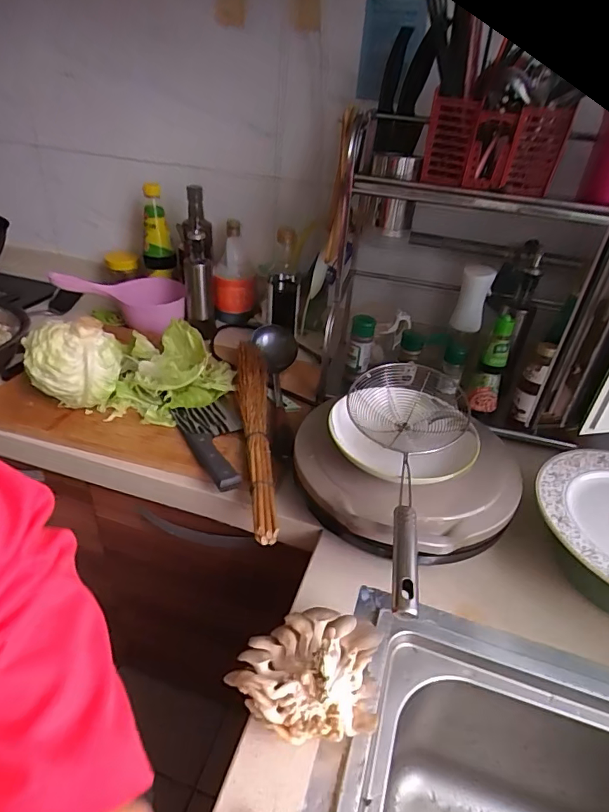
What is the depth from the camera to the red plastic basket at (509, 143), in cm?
64.7
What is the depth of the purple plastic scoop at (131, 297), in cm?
98.4
